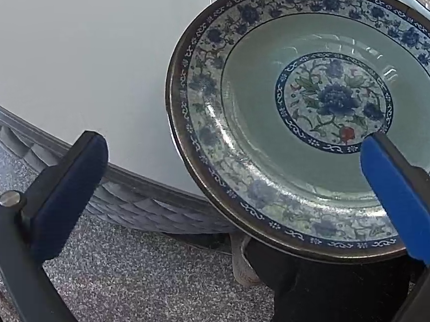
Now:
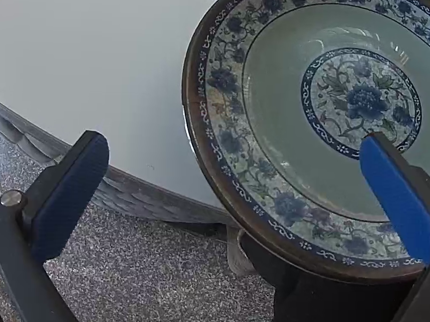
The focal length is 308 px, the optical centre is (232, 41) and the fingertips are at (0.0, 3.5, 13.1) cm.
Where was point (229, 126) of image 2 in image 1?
[207, 123]
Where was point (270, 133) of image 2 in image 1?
[247, 129]
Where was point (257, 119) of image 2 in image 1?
[234, 117]
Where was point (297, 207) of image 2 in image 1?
[268, 193]
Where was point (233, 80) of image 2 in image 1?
[212, 84]
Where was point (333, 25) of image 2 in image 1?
[307, 33]
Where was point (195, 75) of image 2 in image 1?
[178, 80]
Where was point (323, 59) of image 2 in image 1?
[296, 63]
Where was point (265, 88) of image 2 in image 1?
[242, 90]
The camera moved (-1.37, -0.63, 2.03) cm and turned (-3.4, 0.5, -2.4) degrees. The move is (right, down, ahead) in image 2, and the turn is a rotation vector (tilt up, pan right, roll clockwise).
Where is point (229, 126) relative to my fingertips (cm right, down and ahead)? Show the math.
In image 1: (207, 123)
Lens distortion: small
Corrected for the turn = (207, 123) rotated by (3.4, -0.5, 2.4) degrees = (202, 103)
Parallax in x = 202 − 229 = -27 px
Pixels from centre = 202 − 232 = -30 px
Depth = (focal length × move right − pixels from centre × move ahead) ÷ parallax = (308 × (-1.37) − (-30) × 2.03) ÷ (-27) = (-421.96 − (-60.9)) ÷ (-27) = -361.06 ÷ (-27) = 13.4 cm
Right of the camera = (x − centre x) × depth ÷ focal length = (229 − 232) × 13.4 ÷ 308 = -0.1 cm
Down from the camera = (y − centre y) × depth ÷ focal length = (126 − 41) × 13.4 ÷ 308 = 3.7 cm
Offset = (right, down, depth) − fingertips = (-0.1, 3.7, 13.4) − (0.0, 3.5, 13.1) = (-0.1, 0.2, 0.3) cm
Is that point where the fingertips would close? yes
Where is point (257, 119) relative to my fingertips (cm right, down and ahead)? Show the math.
In image 1: (234, 117)
Lens distortion: small
Corrected for the turn = (234, 117) rotated by (3.4, -0.5, 2.4) degrees = (229, 98)
Parallax in x = 229 − 257 = -28 px
Pixels from centre = 229 − 232 = -3 px
Depth = (focal length × move right − pixels from centre × move ahead) ÷ parallax = (308 × (-1.37) − (-3) × 2.03) ÷ (-28) = (-421.96 − (-6.09)) ÷ (-28) = -415.87 ÷ (-28) = 14.9 cm
Right of the camera = (x − centre x) × depth ÷ focal length = (257 − 232) × 14.9 ÷ 308 = 1.2 cm
Down from the camera = (y − centre y) × depth ÷ focal length = (119 − 41) × 14.9 ÷ 308 = 3.8 cm
Offset = (right, down, depth) − fingertips = (1.2, 3.8, 14.9) − (0.0, 3.5, 13.1) = (1.2, 0.3, 1.8) cm
Is that point where the fingertips would close? no
